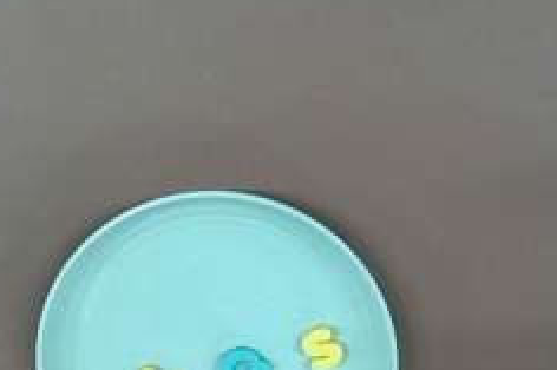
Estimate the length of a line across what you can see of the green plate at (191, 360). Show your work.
Physical span ≈ 20.2 cm
Endpoints: (36, 360), (400, 360)
Apparent span = 400 - 36 = 364 px
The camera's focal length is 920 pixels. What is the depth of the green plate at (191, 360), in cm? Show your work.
Distance = focal length × physical span / apparent span = 920 × 20.2 / 364 = 51.1 cm
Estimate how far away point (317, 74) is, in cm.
47.8
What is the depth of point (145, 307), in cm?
51.4
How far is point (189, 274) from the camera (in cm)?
50.8
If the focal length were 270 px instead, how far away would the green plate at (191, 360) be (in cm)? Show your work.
Distance = focal length × physical span / apparent span = 270 × 20.2 / 364 = 15.0 cm
